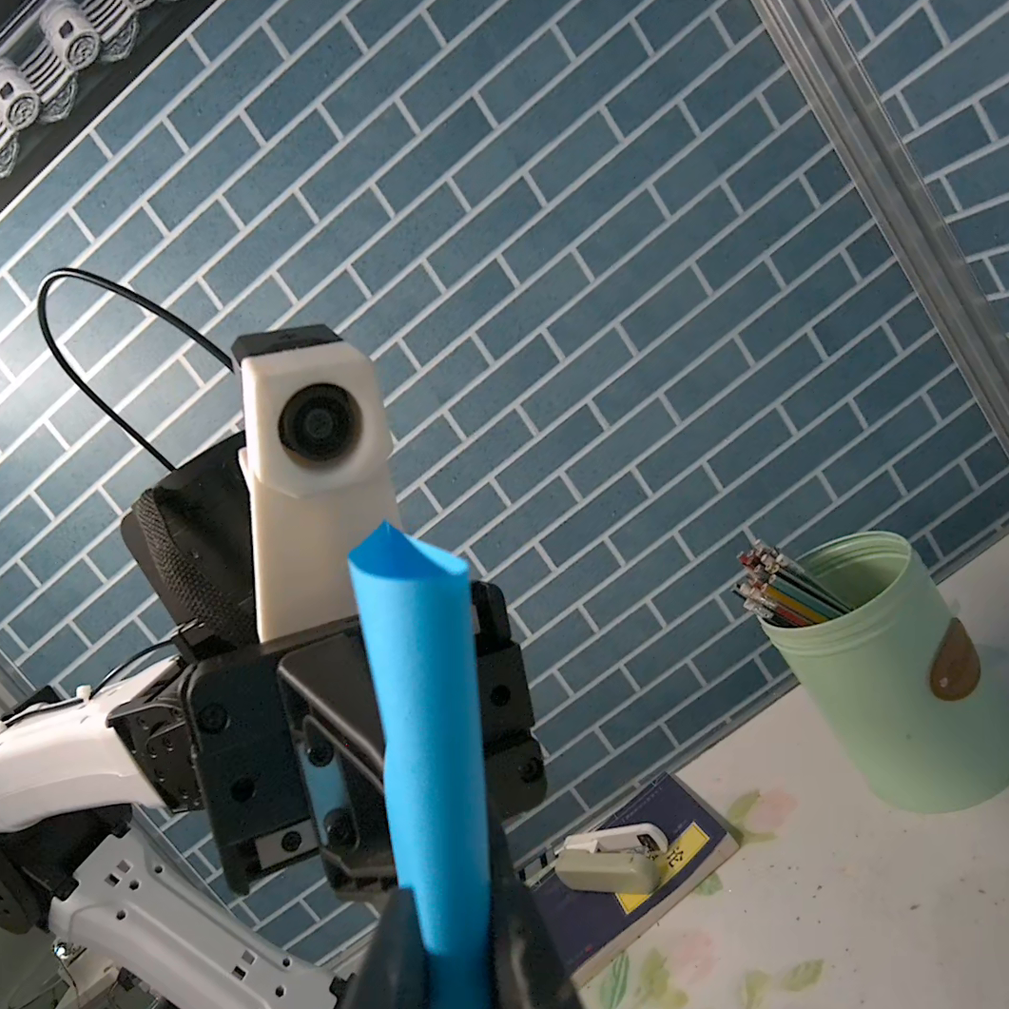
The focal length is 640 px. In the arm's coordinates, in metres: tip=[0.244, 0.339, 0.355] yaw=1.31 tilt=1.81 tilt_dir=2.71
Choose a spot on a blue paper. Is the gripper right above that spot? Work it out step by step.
Blue paper: pixel (456, 861)
Spot straight below the gripper: below the image
Error right in the image ≈ 0.011 m
Error up in the image ≈ -0.016 m, ignoring height (the point only appears above the landing spot because of the viewpoint)
Image right, in the arm's axes = (cos(yaw), sin(yaw)) = (cos(1.31), sin(1.31)) = (0.258, 0.966)
Image up, in the arm's axes = (-sin(yaw), cos(yaw)) = (-0.966, 0.258)
Move = error right × image right + error up × image up = 0.011 × (0.258, 0.966) + (-0.016) × (-0.966, 0.258) = (0.018, 0.006) m
Goal = tip + move = (0.244, 0.339) + (0.018, 0.006) = (0.262, 0.345) m
Length of the move = √(0.018² + 0.006²) = 0.019 m
Lined up (within 0.02 m)? 0.019 < 0.02, so yes
